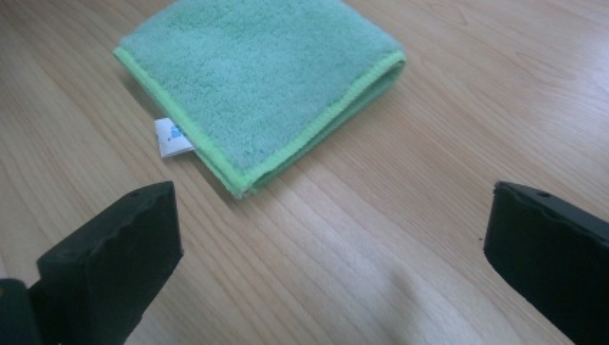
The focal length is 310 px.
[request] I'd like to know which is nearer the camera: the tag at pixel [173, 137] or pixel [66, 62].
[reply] the tag at pixel [173, 137]
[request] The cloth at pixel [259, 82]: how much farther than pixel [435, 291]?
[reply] about 32 mm
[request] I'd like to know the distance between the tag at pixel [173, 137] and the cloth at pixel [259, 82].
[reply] about 53 mm
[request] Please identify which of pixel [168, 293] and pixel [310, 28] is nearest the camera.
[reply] pixel [168, 293]
